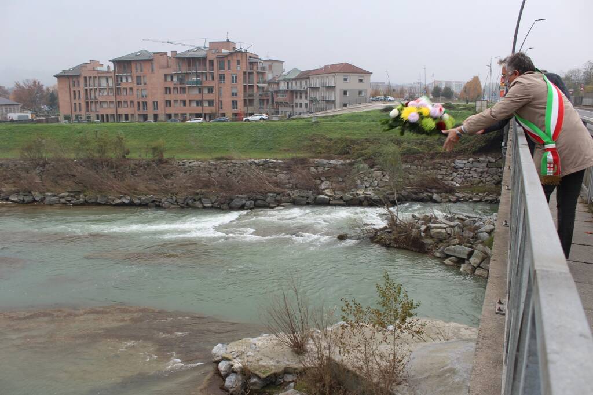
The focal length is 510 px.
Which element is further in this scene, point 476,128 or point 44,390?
point 44,390

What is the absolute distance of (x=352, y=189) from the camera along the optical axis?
102 feet

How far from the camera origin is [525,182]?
3.09m

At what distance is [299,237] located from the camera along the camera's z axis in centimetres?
1992

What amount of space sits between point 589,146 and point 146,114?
256 feet

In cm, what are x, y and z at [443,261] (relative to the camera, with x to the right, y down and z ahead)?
(482, 210, 1673)

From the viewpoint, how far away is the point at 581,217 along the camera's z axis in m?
7.09

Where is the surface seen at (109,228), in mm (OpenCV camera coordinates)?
(-8381, 1386, 22797)

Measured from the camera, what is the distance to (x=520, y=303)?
2439 mm

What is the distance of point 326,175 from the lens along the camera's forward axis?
3303 centimetres

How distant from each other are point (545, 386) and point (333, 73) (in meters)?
79.1

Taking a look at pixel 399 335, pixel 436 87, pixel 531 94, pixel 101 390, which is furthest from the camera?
pixel 436 87

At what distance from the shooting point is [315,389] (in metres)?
7.36

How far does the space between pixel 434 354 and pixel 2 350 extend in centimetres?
932

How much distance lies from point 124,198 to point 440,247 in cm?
1997

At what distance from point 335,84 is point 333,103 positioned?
9.83 feet

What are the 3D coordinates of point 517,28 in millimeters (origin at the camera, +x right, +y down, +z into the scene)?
(9362, -7153, 21594)

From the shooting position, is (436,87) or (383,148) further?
(383,148)

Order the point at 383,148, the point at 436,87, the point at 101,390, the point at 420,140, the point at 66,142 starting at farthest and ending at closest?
the point at 66,142 > the point at 420,140 > the point at 383,148 > the point at 436,87 > the point at 101,390

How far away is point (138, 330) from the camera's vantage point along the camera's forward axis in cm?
1178

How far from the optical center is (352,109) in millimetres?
59281

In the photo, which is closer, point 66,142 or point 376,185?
point 376,185

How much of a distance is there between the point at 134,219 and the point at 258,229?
23.9 feet
